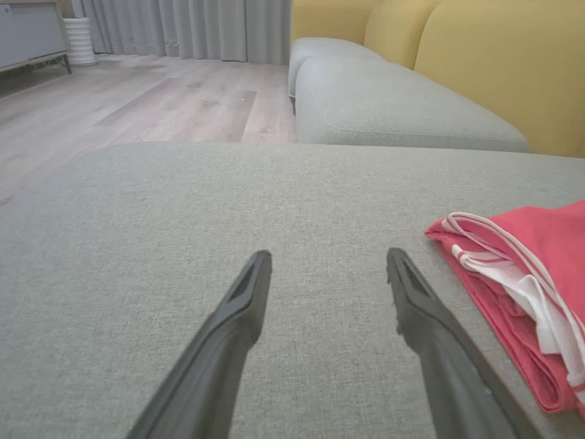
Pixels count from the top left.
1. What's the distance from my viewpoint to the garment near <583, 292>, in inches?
Looks like 6.7in.
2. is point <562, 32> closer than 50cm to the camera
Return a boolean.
false
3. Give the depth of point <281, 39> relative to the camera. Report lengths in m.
That's 3.471m.
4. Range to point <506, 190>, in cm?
Somewhere near 33.5cm.
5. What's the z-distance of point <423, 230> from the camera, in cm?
The camera is 27.0cm from point <423, 230>.
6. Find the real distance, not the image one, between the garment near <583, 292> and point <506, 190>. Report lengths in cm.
Around 19.7cm, point to point.
